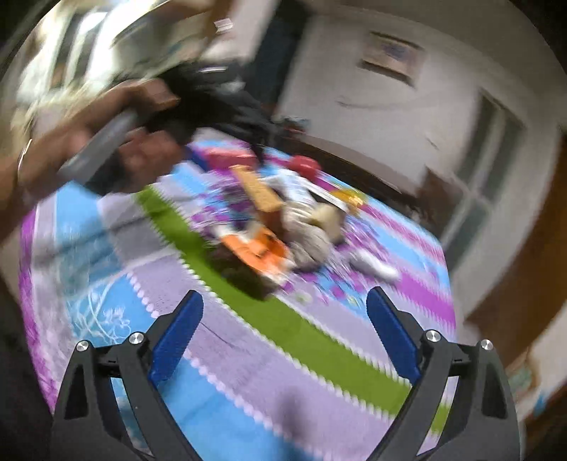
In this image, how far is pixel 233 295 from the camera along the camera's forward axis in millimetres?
198

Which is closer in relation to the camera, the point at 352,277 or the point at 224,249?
the point at 224,249

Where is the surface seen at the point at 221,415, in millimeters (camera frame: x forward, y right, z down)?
(103, -43, 120)

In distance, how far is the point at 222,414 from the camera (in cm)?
10.4

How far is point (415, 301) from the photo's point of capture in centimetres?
27.2

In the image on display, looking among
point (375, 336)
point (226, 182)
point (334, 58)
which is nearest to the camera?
point (375, 336)

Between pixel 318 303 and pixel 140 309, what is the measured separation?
0.578 feet

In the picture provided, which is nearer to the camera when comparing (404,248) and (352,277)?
(352,277)

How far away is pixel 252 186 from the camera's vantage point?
0.977ft

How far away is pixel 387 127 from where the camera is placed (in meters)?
1.828

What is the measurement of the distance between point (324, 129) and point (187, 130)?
2332 millimetres

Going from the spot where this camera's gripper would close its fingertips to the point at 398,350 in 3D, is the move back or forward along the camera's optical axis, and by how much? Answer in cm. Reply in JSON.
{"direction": "back", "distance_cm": 5.6}

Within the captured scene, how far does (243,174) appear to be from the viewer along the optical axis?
0.331 m

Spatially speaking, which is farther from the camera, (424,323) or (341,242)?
(341,242)

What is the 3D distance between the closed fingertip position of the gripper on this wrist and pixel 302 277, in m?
0.124

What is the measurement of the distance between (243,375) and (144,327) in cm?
8.8

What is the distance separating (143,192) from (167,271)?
7.21 inches

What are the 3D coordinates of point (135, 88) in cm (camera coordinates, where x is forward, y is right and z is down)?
(11.7, -12.6, -12.3)

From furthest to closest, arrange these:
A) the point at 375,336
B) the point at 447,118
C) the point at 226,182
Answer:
the point at 447,118, the point at 226,182, the point at 375,336

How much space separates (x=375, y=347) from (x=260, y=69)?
2237 mm

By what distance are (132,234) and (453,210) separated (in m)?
2.453

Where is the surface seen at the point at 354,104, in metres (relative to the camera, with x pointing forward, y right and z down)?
(1.913, 0.727, -1.380)

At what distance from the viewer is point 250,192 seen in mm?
294

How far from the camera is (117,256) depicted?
0.180 metres

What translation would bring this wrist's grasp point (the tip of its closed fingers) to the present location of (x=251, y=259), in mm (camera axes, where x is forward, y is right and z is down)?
(77, -34, -13)

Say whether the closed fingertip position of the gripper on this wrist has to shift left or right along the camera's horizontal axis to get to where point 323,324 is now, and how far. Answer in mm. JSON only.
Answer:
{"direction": "right", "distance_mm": 37}

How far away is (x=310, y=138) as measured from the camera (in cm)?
157.5
